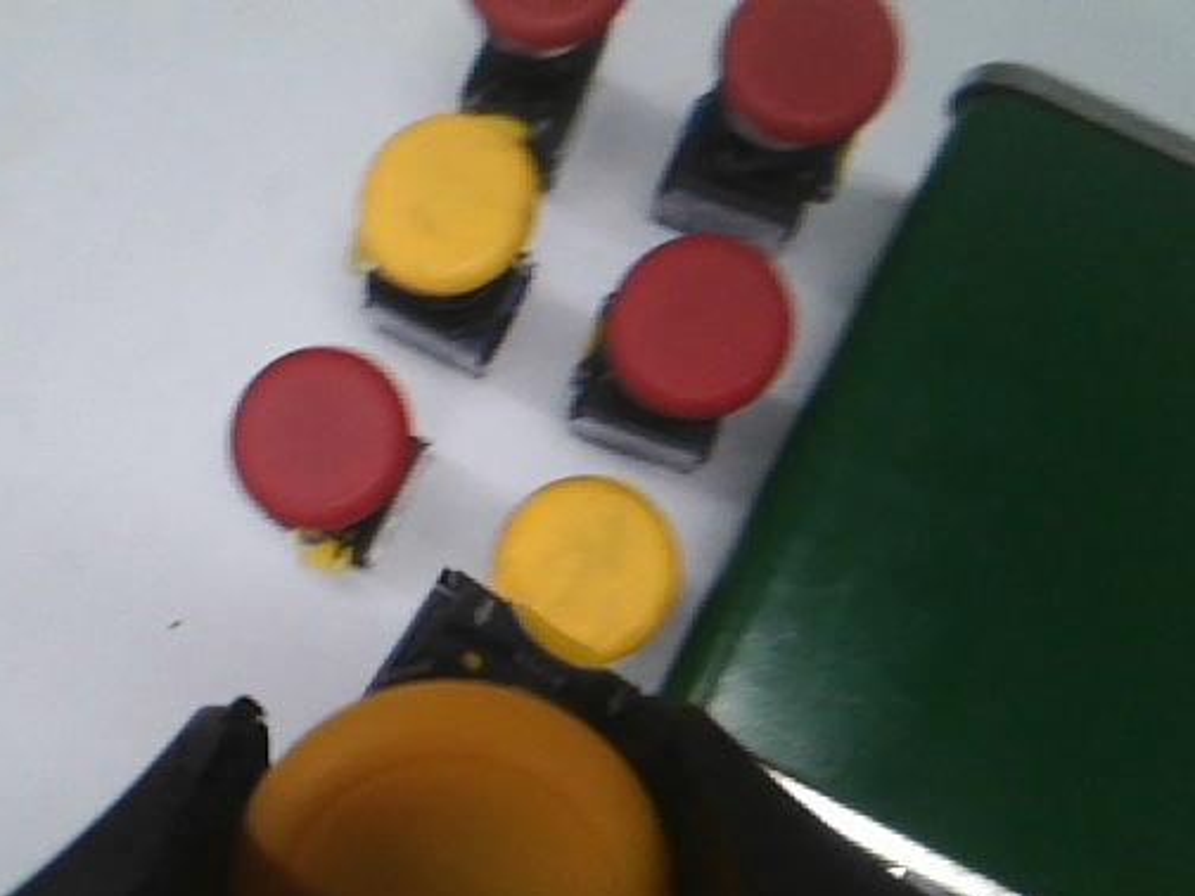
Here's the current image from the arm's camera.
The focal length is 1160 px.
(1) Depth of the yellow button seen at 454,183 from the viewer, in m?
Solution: 0.244m
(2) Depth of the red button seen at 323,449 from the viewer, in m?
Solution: 0.239m
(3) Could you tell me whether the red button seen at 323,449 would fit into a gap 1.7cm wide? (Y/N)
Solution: N
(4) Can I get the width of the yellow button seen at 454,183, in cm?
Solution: 3.6cm
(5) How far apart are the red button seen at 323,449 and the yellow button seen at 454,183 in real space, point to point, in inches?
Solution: 2.5in
